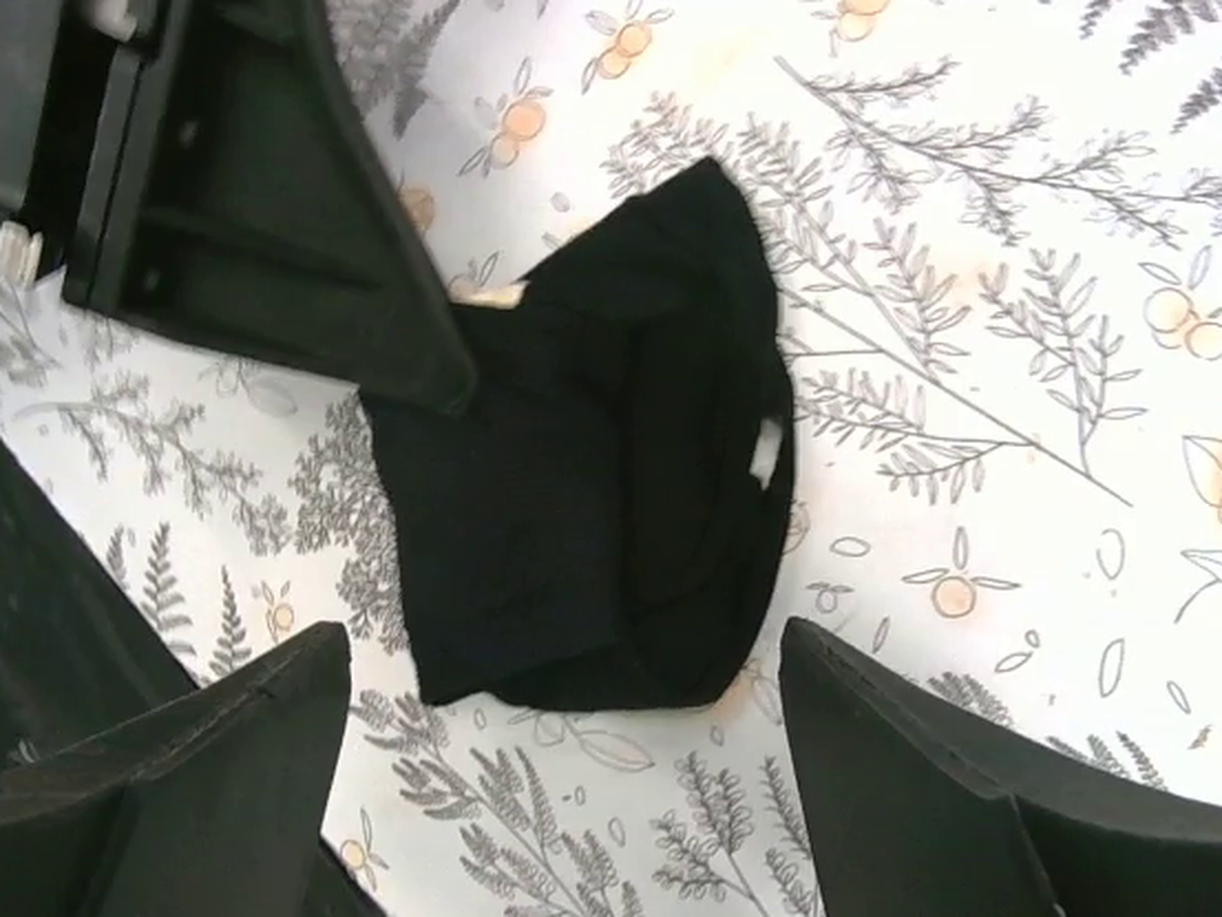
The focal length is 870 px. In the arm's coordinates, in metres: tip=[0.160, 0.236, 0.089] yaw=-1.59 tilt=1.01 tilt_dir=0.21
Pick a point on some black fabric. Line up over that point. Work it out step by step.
Black fabric: pixel (588, 533)
Spot straight below the gripper: (664, 634)
Offset right in the picture ≈ -0.015 m
Offset up in the picture ≈ 0.025 m
Picture right, in the arm's axes = (cos(yaw), sin(yaw)) = (cos(-1.59), sin(-1.59)) = (-0.019, -1.000)
Picture up, in the arm's axes = (-sin(yaw), cos(yaw)) = (1.000, -0.019)
Move = offset right · picture right + offset up · picture up = -0.015 · (-0.019, -1.000) + 0.025 · (1.000, -0.019) = (0.025, 0.015) m
Goal = tip + move = (0.160, 0.236) + (0.025, 0.015) = (0.185, 0.251) m
Distance to move = √(0.025² + 0.015²) = 0.029 m
Lined up to begin with (within 0.02 m)? 0.029 ≥ 0.02, so no
